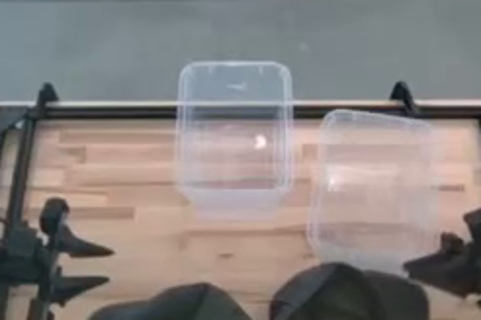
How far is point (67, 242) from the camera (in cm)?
87.4
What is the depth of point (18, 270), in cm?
83.2
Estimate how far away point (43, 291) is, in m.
0.842
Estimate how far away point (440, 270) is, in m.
0.850
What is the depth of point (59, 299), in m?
0.861
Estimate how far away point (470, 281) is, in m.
0.832
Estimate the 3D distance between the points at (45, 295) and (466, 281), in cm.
56.4
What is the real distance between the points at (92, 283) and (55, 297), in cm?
5.3
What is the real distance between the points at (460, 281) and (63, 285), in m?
0.541
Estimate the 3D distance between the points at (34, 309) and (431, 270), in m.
0.536
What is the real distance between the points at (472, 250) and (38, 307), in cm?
60.5
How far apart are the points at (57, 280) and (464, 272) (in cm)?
54.8
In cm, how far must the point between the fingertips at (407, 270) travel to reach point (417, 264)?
2.5
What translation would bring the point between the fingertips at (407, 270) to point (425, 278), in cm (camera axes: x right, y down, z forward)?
1.8, 0.8, -2.5
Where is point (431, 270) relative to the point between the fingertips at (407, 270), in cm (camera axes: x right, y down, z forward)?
2.5, -0.3, -2.9
